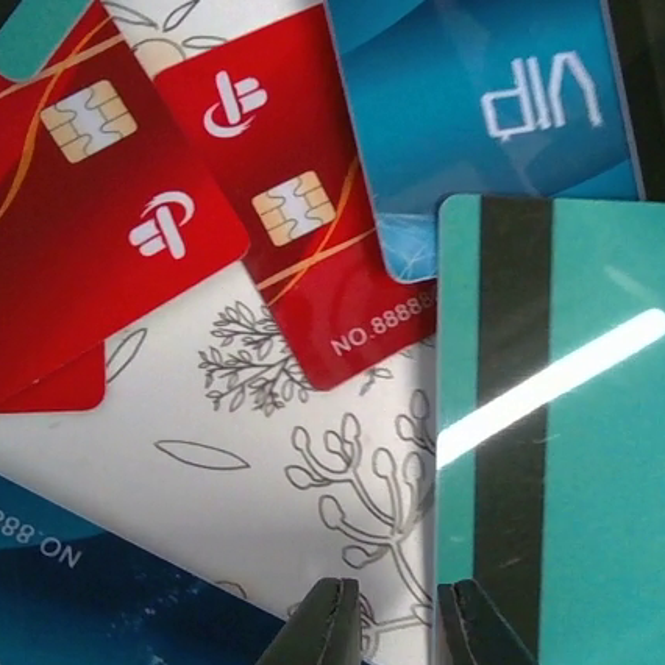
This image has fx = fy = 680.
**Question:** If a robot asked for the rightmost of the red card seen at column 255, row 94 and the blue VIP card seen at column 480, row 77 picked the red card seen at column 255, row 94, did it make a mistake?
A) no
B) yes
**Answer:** B

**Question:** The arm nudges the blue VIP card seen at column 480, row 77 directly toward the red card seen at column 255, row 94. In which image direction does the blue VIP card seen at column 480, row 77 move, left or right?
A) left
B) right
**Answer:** A

